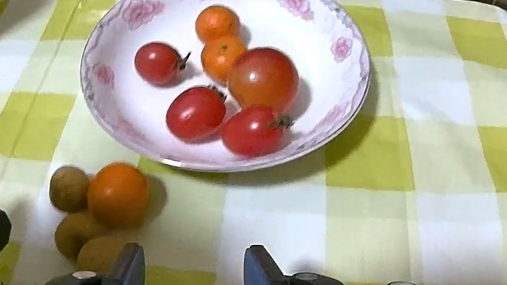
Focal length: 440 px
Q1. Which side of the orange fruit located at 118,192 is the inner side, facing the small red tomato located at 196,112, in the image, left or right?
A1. right

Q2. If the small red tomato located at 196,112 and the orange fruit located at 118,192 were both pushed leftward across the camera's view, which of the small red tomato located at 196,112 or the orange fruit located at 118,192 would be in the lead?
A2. the orange fruit

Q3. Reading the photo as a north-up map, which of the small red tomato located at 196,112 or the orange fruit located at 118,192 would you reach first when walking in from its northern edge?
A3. the small red tomato

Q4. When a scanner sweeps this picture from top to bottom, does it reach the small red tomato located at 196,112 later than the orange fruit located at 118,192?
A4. no

